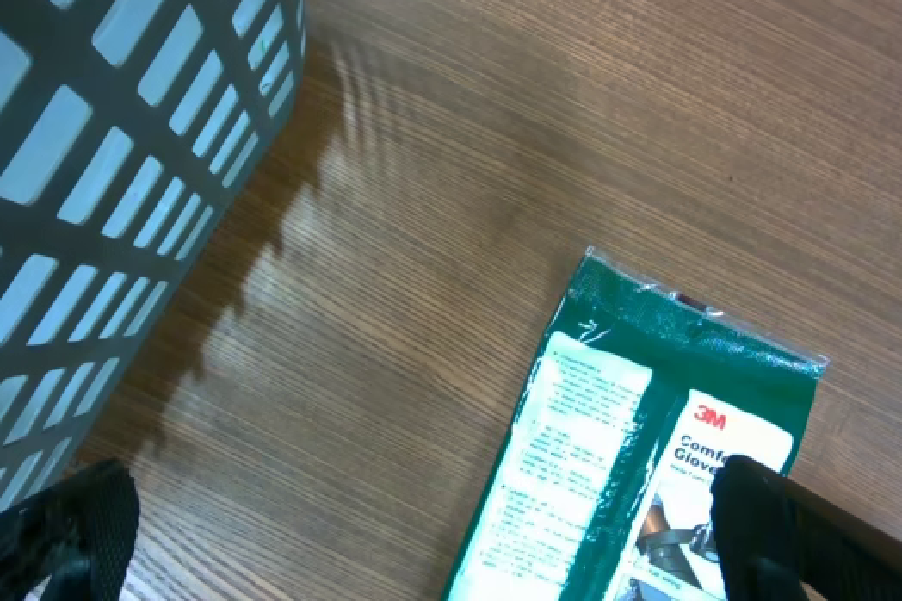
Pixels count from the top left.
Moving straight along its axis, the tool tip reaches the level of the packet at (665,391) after 0.150 m.
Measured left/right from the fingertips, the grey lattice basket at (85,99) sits 0.075 m to the left.
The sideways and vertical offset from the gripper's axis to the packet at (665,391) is 0.114 m to the right and 0.089 m down.
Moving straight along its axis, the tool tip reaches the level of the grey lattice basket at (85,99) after 0.057 m.
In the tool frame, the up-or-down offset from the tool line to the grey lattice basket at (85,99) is 0.057 m up.
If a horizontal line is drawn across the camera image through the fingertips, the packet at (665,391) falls above it.
